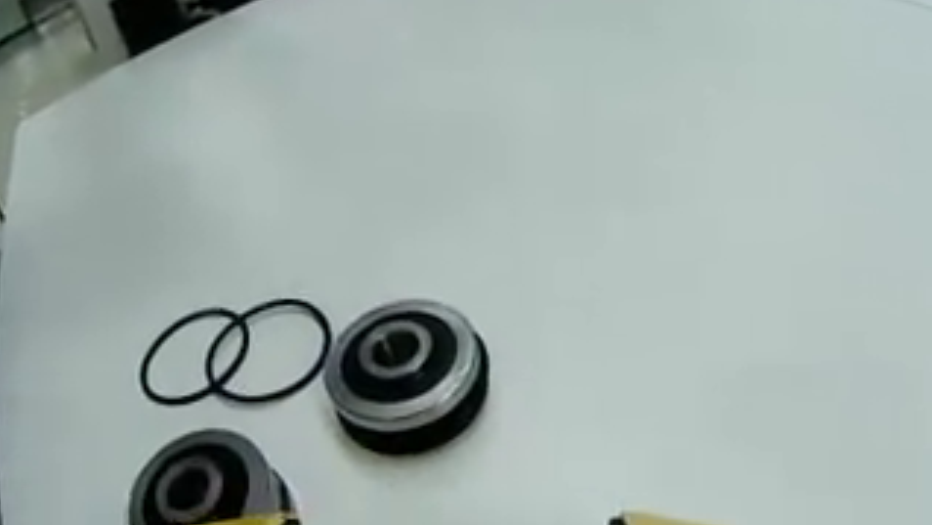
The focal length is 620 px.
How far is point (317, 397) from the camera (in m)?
0.17
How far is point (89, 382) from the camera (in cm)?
20.1
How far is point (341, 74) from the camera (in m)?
0.38
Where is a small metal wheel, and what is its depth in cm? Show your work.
Location: (411, 368)
Edge pixels: (326, 378), (487, 378)
Apparent span = 487 - 326 = 161 px
True span ~ 4.2 cm
Distance = focal length * true span / apparent span = 620 * 4.2 / 161 = 16.2 cm
